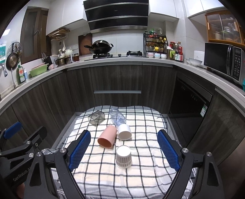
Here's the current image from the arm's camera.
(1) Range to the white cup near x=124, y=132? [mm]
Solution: 439
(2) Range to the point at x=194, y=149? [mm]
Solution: 532
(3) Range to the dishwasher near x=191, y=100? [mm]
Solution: 659
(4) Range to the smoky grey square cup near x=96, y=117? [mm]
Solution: 572
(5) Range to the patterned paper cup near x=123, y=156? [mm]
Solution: 296
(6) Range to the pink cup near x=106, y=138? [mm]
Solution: 392
